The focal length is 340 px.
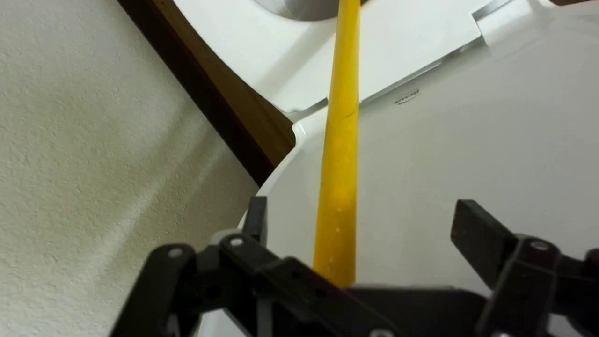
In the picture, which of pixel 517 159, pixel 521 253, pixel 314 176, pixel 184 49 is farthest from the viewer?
pixel 184 49

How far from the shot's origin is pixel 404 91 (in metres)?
0.355

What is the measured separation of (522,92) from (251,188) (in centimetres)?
67.2

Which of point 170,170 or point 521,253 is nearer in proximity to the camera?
point 521,253

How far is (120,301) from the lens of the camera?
0.495 m

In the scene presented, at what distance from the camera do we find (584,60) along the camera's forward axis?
22.6 cm

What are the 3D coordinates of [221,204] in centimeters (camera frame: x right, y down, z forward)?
(-16.8, 7.4, 74.3)

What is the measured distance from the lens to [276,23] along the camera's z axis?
37.0 centimetres

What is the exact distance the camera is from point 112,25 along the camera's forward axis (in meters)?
0.689

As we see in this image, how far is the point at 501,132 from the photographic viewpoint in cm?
24.3

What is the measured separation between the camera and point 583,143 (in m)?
0.198

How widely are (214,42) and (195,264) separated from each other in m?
0.346

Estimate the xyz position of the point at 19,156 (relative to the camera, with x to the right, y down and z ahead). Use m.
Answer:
(-0.377, -0.019, 0.464)

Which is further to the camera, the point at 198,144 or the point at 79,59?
the point at 198,144

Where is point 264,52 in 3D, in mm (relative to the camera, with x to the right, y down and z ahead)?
(-39, -133, 388)

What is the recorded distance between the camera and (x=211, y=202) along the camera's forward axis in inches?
28.44

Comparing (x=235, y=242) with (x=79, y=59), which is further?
(x=79, y=59)

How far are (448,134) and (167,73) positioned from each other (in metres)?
0.669

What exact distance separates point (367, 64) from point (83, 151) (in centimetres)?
45.3

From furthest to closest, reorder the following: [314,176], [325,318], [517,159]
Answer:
[314,176] > [517,159] > [325,318]

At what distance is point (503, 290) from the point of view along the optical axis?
8.6 centimetres

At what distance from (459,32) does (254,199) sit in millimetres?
273

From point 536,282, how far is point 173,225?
607 mm
